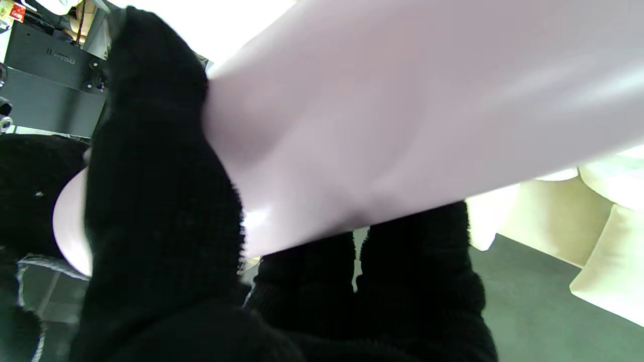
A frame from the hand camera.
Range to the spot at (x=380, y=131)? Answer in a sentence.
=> The camera is separated from the spot at (x=380, y=131) by 7.0 centimeters.
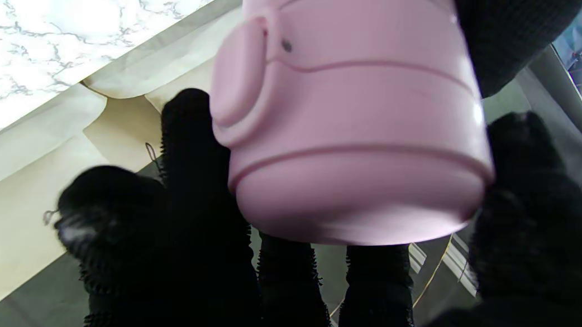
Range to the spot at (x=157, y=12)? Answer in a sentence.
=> The camera is separated from the spot at (x=157, y=12) by 39.2 centimeters.
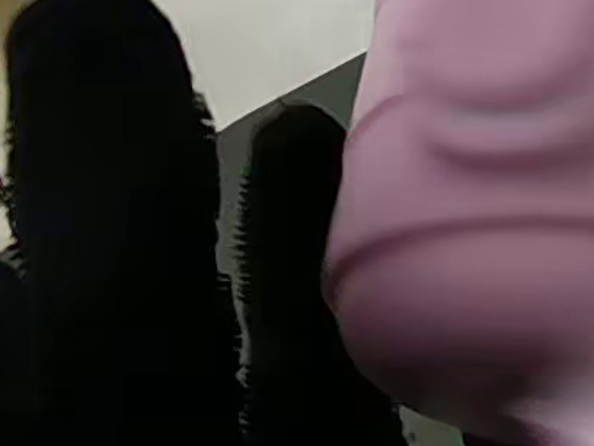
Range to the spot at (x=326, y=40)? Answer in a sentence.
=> The camera is separated from the spot at (x=326, y=40) by 69.3 centimeters.
